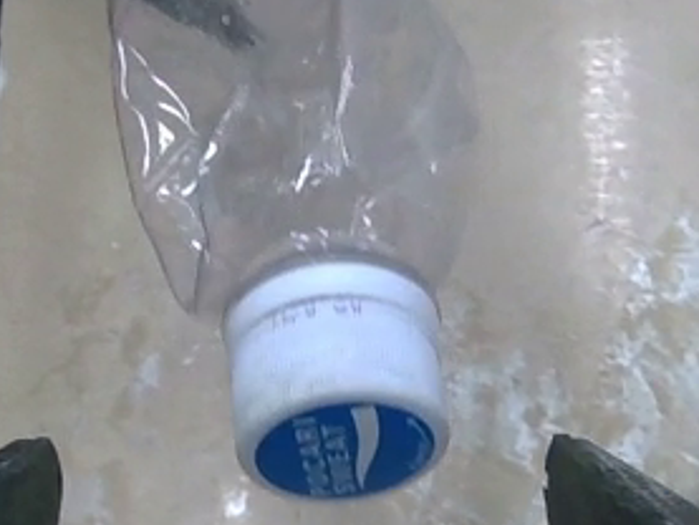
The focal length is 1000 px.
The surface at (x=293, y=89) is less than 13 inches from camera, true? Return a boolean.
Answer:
true
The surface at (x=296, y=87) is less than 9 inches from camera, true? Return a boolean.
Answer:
true
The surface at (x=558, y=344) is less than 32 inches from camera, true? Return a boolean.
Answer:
true
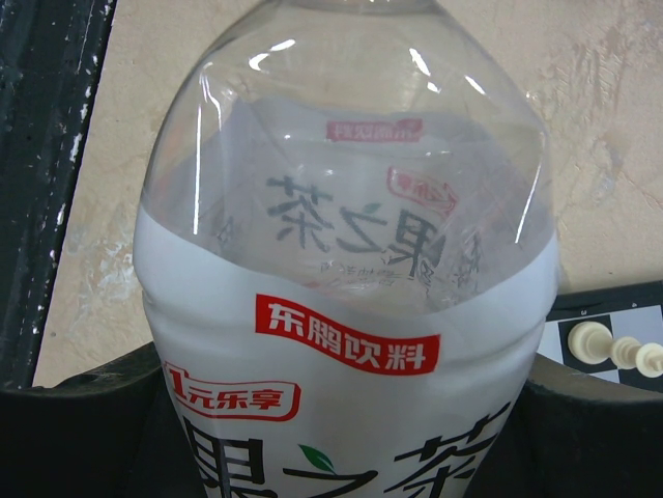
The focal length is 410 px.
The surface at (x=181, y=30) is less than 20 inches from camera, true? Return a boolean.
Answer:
true
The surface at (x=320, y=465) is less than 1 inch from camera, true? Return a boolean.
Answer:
false
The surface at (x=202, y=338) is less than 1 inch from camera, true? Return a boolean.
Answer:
false
